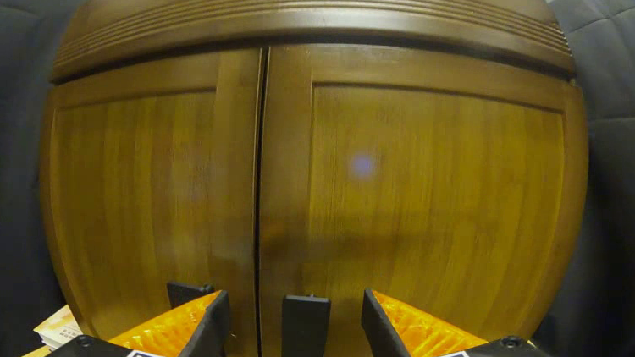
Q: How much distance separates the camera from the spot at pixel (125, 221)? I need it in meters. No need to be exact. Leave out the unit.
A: 0.18
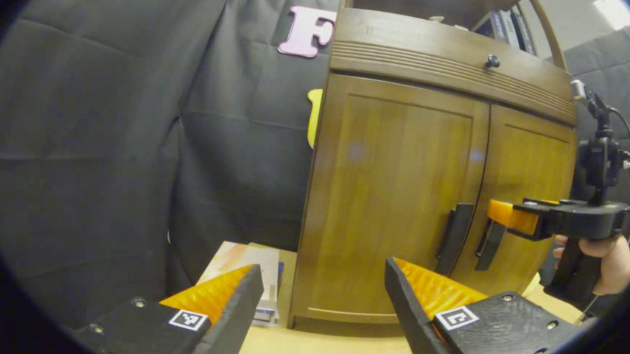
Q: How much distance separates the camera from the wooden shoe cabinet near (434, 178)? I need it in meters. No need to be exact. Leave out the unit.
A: 0.14
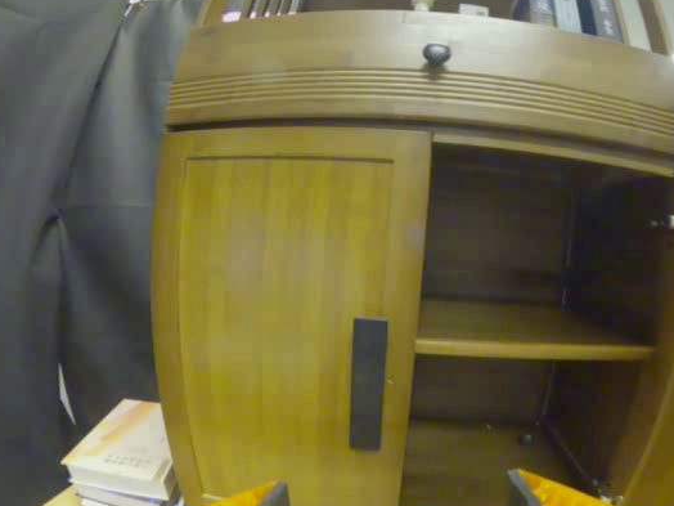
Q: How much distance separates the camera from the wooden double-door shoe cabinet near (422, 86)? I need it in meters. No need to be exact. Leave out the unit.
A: 0.37
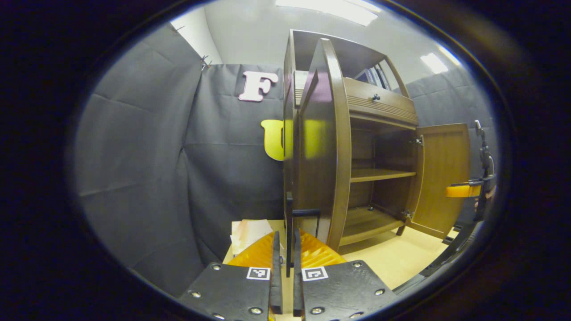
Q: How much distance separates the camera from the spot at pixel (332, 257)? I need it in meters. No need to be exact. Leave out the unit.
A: 0.08
